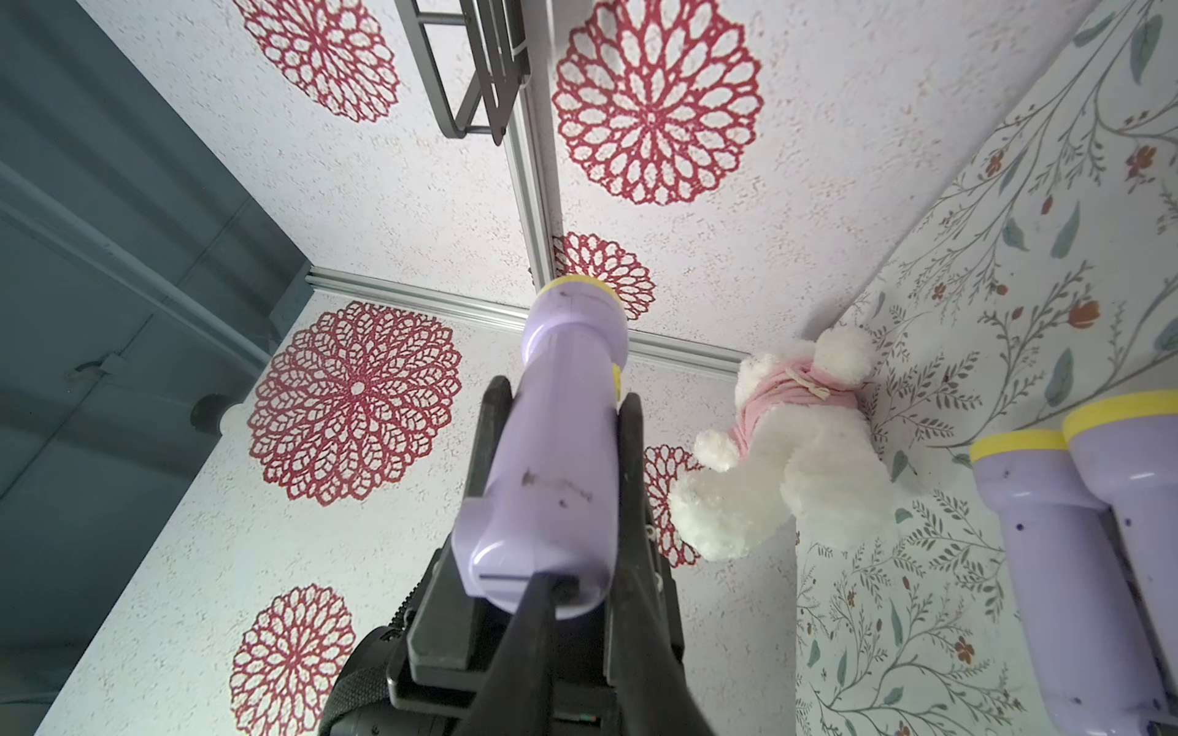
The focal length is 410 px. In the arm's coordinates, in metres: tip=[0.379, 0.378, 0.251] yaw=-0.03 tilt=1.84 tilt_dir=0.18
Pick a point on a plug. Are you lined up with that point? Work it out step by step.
Plug: at (510, 562)
Spot straight below the gripper: (586, 595)
Error right in the image ~ -0.004 m
Error up in the image ~ -0.013 m (as if seen from straight overhead; perspective puts the point's pixel above the landing spot)
Image right, in the arm's axes = (cos(yaw), sin(yaw)) = (cos(-0.03), sin(-0.03)) = (1.000, -0.030)
Image up, in the arm's axes = (-sin(yaw), cos(yaw)) = (0.030, 1.000)
Move = error right * image right + error up * image up = -0.004 * (1.000, -0.030) + (-0.013) * (0.030, 1.000) = (-0.004, -0.013) m
New position = tip + move = (0.379, 0.378) + (-0.004, -0.013) = (0.375, 0.365) m
Distance to move = sqrt((-0.004)**2 + (-0.013)**2) = 0.014 m
Lined up (within 0.02 m)? 0.014 < 0.02, so yes
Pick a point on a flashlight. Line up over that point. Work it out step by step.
Flashlight: at (559, 446)
Spot straight below the gripper: (586, 595)
Error right in the image ~ 0.022 m (as if seen from straight overhead; perspective puts the point's pixel left of the landing spot)
Error up in the image ~ -0.020 m (as if seen from straight overhead; perspective puts the point's pixel above the landing spot)
Image right, in the arm's axes = (cos(yaw), sin(yaw)) = (cos(-0.03), sin(-0.03)) = (1.000, -0.030)
Image up, in the arm's axes = (-sin(yaw), cos(yaw)) = (0.030, 1.000)
Move = error right * image right + error up * image up = 0.022 * (1.000, -0.030) + (-0.020) * (0.030, 1.000) = (0.021, -0.021) m
New position = tip + move = (0.379, 0.378) + (0.021, -0.021) = (0.400, 0.357) m
Distance to move = sqrt(0.021**2 + (-0.021)**2) = 0.030 m
Lined up before moving (within 0.02 m)? 0.030 >= 0.02, so no
